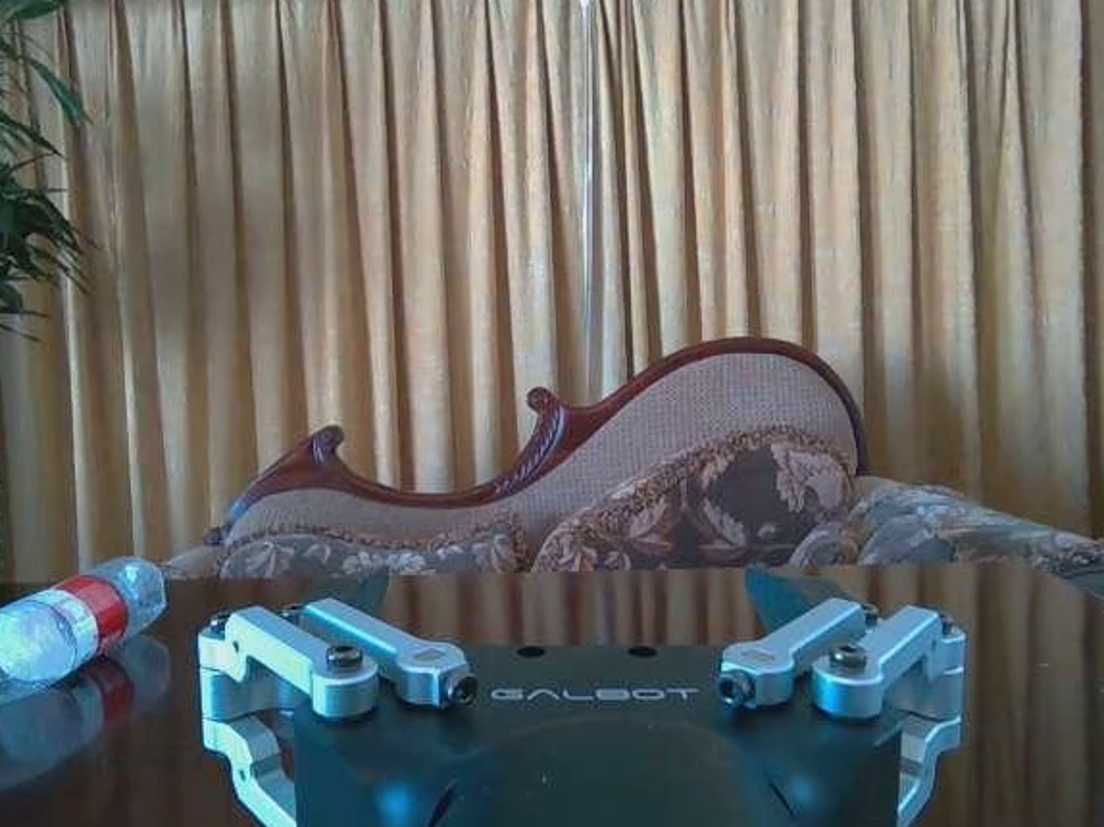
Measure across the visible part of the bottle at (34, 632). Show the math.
Physical size ≈ 5.9 cm
Edge pixels: (21, 600), (55, 680)
Size in the image = √((55 − 21)² + (680 − 600)²) = 87 px
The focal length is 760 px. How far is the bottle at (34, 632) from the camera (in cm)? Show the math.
Depth = focal length × physical size / size in the image = 760 × 5.9 / 87 = 51.5 cm
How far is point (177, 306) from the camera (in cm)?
253.4
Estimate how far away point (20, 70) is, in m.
2.48
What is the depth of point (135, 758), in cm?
41.2
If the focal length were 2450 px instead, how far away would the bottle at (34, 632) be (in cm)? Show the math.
Depth = focal length × physical size / size in the image = 2450 × 5.9 / 87 = 166.1 cm
